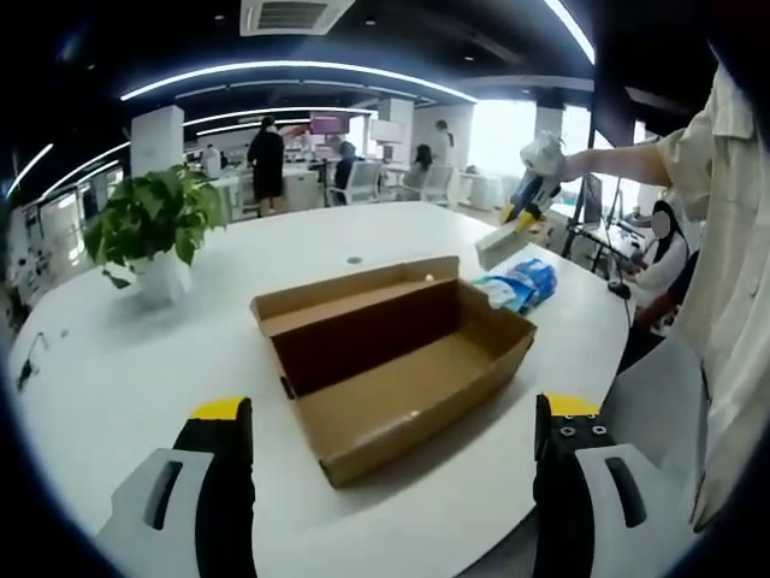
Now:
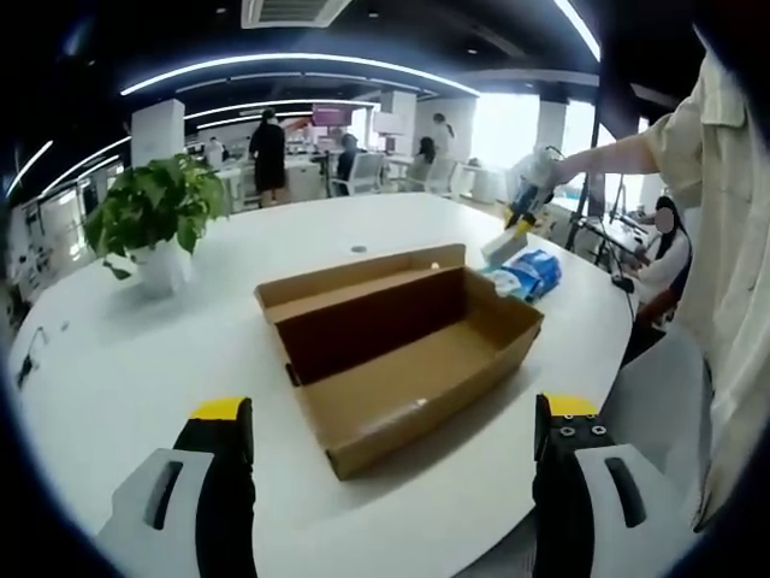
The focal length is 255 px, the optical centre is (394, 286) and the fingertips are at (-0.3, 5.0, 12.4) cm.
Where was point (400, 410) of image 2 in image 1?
[393, 422]
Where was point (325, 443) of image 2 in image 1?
[318, 454]
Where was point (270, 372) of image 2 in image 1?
[265, 384]
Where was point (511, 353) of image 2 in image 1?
[505, 363]
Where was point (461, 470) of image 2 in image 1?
[454, 478]
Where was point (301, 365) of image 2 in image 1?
[296, 378]
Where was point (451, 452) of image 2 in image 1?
[444, 461]
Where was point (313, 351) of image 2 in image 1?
[308, 363]
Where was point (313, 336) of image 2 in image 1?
[308, 349]
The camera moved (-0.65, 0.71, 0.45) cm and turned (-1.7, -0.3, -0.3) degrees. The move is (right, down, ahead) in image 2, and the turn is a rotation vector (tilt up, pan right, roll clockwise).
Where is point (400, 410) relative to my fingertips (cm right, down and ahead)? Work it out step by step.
Same point in image 1: (393, 422)
Lens distortion: small
Without the rotation = (393, 422) rotated by (1.7, 0.3, 0.3) degrees = (394, 412)
Shift in x = 394 − 400 = -6 px, too small to triangulate
Depth by eye ≈ 26.2 cm
Right of the camera ≈ 0.7 cm
Down from the camera ≈ 13.8 cm
From the fingertips = (right, down, depth) − fingertips = (0.7, 13.8, 26.2) − (-0.3, 5.0, 12.4) = (1.0, 8.8, 13.8) cm
Is that point where the fingertips would close? no
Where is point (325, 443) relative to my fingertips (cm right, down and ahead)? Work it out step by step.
Same point in image 1: (318, 454)
Lens distortion: too large to triangulate
Depth by eye ≈ 14.8 cm
Right of the camera ≈ -4.8 cm
Down from the camera ≈ 10.9 cm
From the fingertips = (right, down, depth) − fingertips = (-4.8, 10.9, 14.8) − (-0.3, 5.0, 12.4) = (-4.5, 5.9, 2.4) cm
Is that point where the fingertips would close? no
